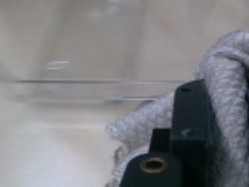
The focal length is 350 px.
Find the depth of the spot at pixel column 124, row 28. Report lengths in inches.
roughly 6.9 inches

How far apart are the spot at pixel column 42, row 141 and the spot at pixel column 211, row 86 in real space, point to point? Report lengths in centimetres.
roughly 8.0 centimetres

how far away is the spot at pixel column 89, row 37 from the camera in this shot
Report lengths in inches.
roughly 7.0 inches

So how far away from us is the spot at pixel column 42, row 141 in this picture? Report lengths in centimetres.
roughly 14.9 centimetres

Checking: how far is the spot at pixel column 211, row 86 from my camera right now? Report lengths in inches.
roughly 3.8 inches

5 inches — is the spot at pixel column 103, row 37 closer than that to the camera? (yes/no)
no

